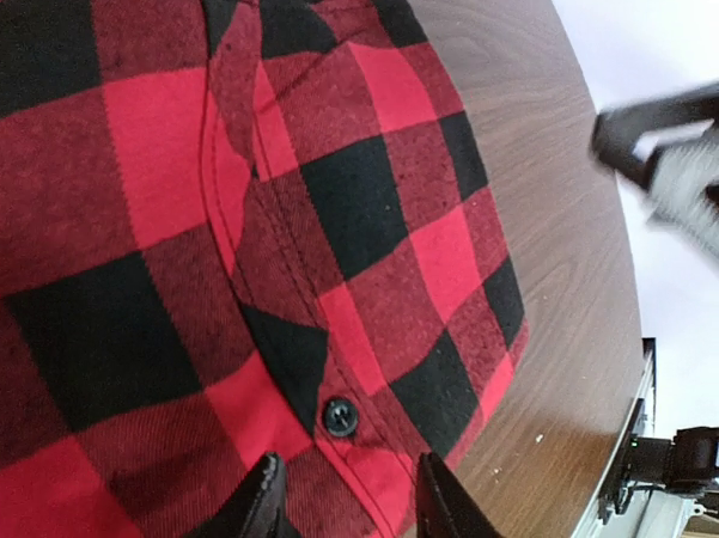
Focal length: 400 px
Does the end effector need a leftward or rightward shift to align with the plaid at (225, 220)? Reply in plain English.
To line up with the plaid at (225, 220), the gripper must shift left.
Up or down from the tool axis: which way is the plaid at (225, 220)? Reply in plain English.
In the gripper frame, the vertical direction toward the plaid at (225, 220) is up.
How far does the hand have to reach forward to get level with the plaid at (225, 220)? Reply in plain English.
The approach depth from the fingertips to the plaid at (225, 220) is about 3.9 cm.
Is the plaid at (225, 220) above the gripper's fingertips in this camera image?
Yes.
